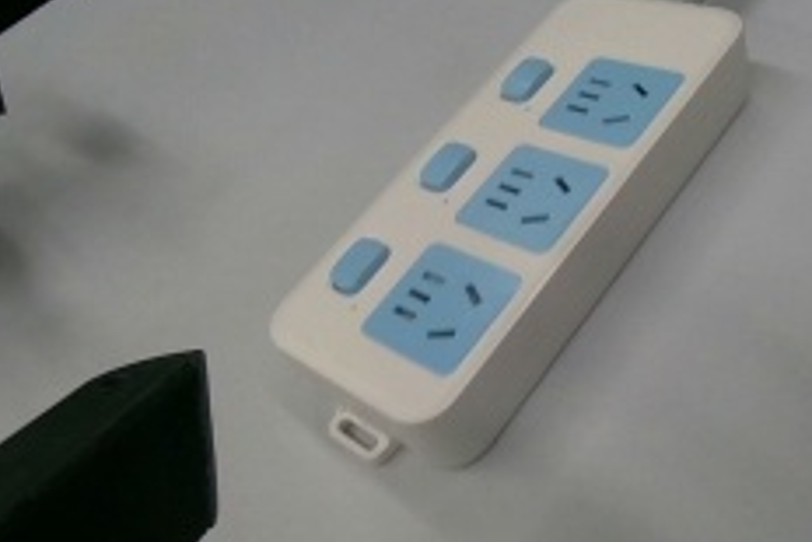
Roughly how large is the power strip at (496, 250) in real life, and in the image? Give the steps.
Actual size ~ 17.7 cm
Opposite edges: (329, 434), (716, 11)
Apparent size = sqrt((716 - 329)**2 + (434 - 11)**2) = 573 px
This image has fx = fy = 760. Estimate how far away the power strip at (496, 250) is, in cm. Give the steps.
Depth = focal length * actual size / apparent size = 760 * 17.7 / 573 = 23.5 cm
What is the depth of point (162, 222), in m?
0.321
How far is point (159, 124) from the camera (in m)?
0.372
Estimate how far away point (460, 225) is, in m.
0.219
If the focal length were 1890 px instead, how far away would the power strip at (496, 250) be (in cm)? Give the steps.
Depth = focal length * actual size / apparent size = 1890 * 17.7 / 573 = 58.4 cm
